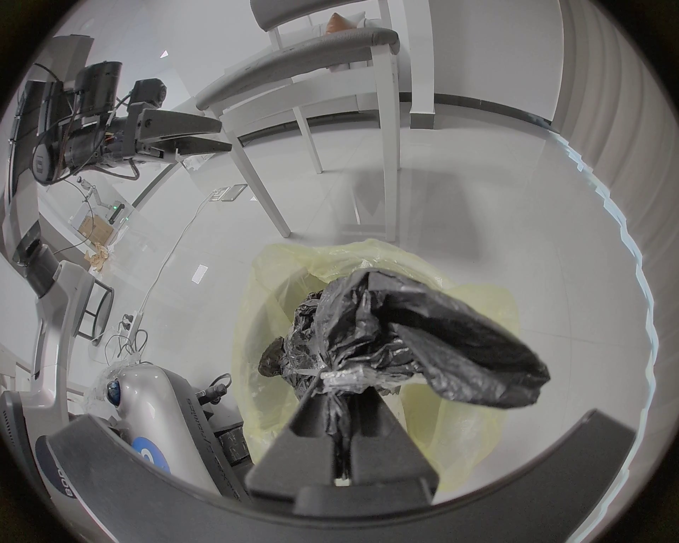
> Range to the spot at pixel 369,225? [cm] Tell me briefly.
The distance between the lens and the spot at pixel 369,225 is 53.1 cm.
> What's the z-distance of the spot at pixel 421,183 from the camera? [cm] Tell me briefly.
The camera sees the spot at pixel 421,183 at a depth of 58.4 cm.
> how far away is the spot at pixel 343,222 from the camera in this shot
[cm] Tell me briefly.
Measured from the camera, the spot at pixel 343,222 is 56.1 cm away.
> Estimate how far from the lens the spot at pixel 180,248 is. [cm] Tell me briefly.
Seen from the camera, the spot at pixel 180,248 lies at a depth of 74.9 cm.
